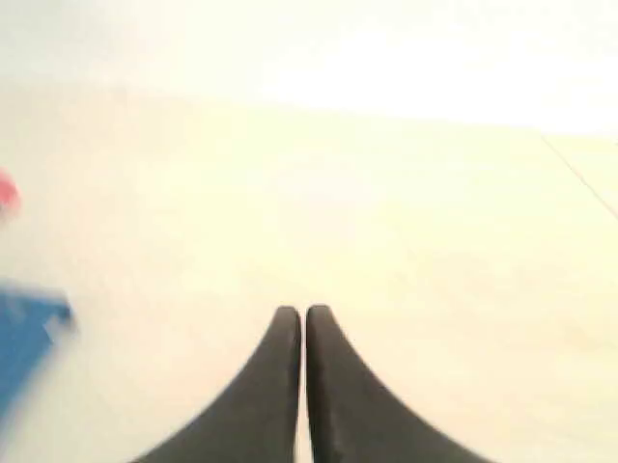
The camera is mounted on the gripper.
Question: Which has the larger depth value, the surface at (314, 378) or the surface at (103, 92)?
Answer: the surface at (103, 92)

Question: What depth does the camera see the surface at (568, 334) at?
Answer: 0.373 m

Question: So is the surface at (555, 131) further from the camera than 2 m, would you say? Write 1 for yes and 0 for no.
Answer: 0

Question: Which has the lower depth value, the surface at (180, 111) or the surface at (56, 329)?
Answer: the surface at (56, 329)

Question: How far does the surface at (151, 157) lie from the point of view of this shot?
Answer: 0.579 m

